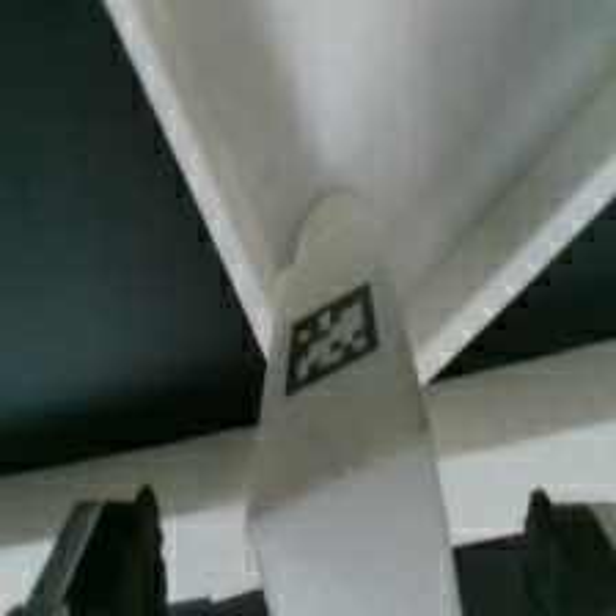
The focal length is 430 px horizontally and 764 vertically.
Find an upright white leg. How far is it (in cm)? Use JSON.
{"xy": [336, 455], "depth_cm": 7.6}
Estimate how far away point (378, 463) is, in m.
0.072
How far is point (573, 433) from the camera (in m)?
0.143
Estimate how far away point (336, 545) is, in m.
0.075
